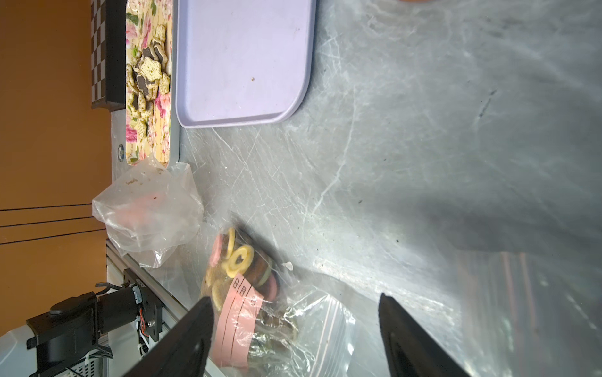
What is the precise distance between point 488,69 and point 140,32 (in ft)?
1.778

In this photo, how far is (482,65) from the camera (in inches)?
4.38

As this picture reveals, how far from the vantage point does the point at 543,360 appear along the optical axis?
10.3 centimetres

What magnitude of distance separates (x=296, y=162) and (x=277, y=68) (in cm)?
8.1

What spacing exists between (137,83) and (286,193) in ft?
1.217

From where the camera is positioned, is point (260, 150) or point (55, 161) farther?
point (55, 161)

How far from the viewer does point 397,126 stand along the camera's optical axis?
0.137 meters

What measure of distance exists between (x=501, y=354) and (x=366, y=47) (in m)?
0.180

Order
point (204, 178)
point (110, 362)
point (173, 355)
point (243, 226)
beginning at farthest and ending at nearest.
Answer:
point (110, 362) → point (204, 178) → point (243, 226) → point (173, 355)

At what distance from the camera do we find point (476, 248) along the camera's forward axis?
116 millimetres

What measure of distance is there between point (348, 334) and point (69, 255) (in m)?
0.783

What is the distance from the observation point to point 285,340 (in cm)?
19.1

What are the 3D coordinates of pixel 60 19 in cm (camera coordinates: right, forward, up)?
(-60.8, 52.3, 39.8)

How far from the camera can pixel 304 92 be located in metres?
0.174

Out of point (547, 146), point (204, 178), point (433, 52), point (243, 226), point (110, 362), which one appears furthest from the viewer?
point (110, 362)

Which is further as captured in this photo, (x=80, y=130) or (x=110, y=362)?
(x=110, y=362)

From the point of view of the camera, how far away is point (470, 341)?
119mm

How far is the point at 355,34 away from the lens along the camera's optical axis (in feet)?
0.495

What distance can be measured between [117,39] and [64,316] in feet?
1.616

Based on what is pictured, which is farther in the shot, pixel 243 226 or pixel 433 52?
pixel 243 226

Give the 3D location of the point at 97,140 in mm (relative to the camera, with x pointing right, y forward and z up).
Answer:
(-577, 595, 127)

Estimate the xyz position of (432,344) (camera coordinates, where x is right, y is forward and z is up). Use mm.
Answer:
(41, 68, -45)

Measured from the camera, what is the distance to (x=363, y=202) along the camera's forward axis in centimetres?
15.2
